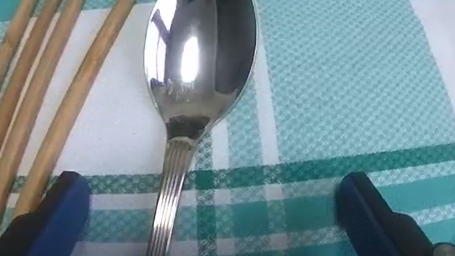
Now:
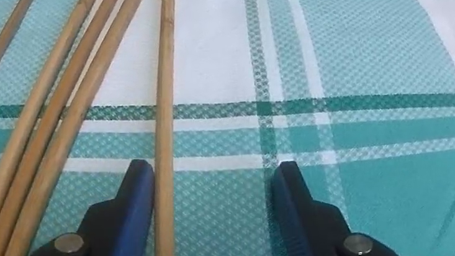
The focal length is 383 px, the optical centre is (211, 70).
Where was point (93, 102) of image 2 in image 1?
[18, 170]
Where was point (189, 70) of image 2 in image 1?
[118, 128]
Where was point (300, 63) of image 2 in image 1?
[253, 113]
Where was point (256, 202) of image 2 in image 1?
out of view
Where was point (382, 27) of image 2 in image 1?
[363, 52]
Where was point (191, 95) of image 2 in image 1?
[120, 162]
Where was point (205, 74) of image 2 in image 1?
[137, 134]
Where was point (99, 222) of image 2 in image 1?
on the gripper
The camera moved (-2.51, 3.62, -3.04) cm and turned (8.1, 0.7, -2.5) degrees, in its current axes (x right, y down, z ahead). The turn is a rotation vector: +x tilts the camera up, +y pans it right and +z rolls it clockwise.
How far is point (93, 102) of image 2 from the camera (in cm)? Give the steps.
Same point in image 1: (18, 170)
Lens distortion: too large to triangulate
Estimated depth ≈ 14.2 cm
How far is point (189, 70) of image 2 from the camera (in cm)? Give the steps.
Same point in image 1: (118, 128)
Lens distortion: small
Without the rotation = (118, 128) rotated by (-8.1, -0.7, 2.5) degrees = (106, 181)
Shift in y = 181 - 70 = 111 px
Pixels from centre = 181 - 70 = 111 px
Depth = (focal length × move down - pixels from centre × move ahead) / shift = (383 × 3.62 - 111 × (-3.04)) / 111 = (1386.46 - (-337.44)) / 111 = 1723.9 / 111 = 15.5 cm
